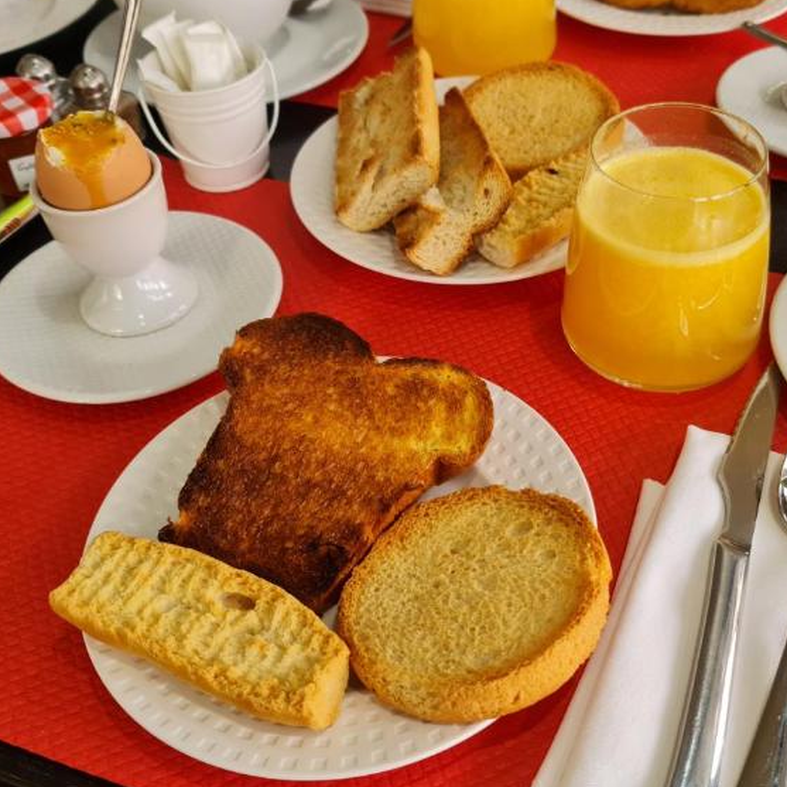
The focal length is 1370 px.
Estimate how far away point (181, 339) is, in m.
0.595
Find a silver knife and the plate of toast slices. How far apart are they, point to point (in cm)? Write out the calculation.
Silver knife: pixel (712, 652), depth ~ 45.8 cm
Plate of toast slices: pixel (328, 531), depth ~ 49.8 cm
Offset across the image ~ 13.8 cm
Depth offset = 49.8 - 45.8 = 4.0 cm
Distance = sqrt(offset across the image**2 + depth offset**2) = sqrt(13.8**2 + 4.0**2) = 14.4 cm
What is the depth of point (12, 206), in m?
0.672
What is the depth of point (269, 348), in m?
0.551
